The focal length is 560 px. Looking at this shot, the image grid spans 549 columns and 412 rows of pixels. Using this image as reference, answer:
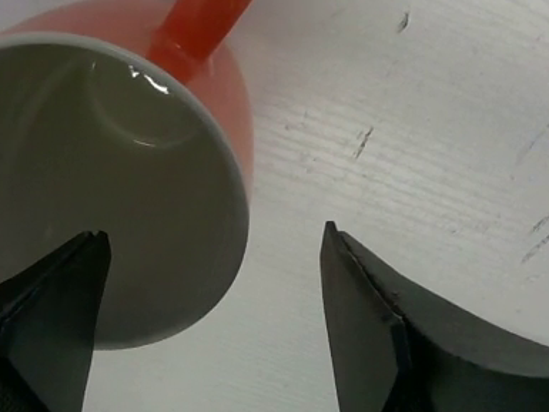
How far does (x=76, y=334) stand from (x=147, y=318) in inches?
1.38

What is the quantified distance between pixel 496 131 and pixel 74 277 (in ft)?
0.56

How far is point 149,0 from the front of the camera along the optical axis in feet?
0.61

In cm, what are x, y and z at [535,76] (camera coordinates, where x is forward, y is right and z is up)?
(20.9, 9.6, 4.8)

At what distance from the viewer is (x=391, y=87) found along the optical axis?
0.21 m

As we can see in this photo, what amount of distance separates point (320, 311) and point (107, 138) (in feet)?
0.41

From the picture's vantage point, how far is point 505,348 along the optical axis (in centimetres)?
7.4

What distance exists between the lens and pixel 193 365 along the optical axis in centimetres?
28.3

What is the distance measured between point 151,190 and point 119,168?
0.02m

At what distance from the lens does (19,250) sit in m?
0.15

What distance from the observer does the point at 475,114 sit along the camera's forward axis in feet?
0.71

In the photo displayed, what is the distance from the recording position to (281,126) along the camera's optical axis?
0.22m

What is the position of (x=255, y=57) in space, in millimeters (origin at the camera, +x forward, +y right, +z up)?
(206, -7, 56)

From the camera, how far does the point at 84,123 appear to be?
198mm

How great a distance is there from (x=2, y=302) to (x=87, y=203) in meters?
0.10

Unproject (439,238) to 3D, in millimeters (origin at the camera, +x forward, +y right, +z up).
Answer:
(243, 70, -14)

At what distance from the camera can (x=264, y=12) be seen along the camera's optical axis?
198 mm

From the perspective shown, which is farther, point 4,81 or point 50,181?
point 50,181

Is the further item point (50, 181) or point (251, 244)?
point (251, 244)

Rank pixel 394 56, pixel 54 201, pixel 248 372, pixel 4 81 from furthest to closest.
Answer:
pixel 248 372
pixel 394 56
pixel 54 201
pixel 4 81

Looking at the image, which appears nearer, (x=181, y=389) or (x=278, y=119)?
(x=278, y=119)

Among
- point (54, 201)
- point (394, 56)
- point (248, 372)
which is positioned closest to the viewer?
point (54, 201)

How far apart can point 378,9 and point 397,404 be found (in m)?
0.15
